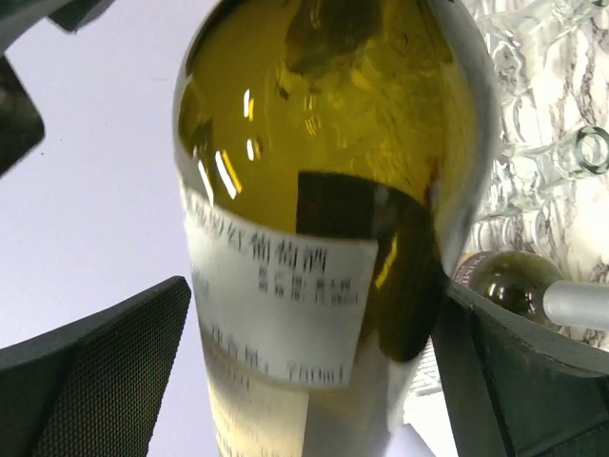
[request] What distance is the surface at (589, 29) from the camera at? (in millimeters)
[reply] Around 265 mm.
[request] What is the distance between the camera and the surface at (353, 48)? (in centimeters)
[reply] I'd say 6.7 cm.
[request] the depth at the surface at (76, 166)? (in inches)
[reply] That's 24.3 in.
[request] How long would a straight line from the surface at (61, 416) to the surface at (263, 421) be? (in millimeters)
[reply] The distance is about 49 mm.
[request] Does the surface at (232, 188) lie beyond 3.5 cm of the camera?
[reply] yep
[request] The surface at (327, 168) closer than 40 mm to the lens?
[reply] nope
